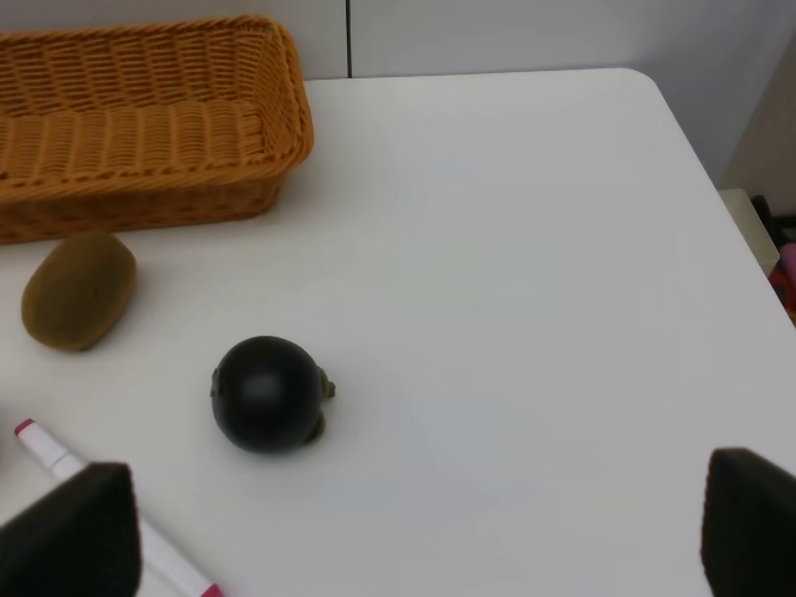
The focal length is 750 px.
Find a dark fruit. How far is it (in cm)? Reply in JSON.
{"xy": [269, 391], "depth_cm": 38.6}
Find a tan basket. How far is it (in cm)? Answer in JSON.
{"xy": [175, 123], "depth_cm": 60.4}
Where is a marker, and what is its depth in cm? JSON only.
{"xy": [62, 463], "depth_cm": 40.5}
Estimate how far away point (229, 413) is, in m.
0.391
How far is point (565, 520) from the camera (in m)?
0.398
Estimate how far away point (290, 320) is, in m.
0.486
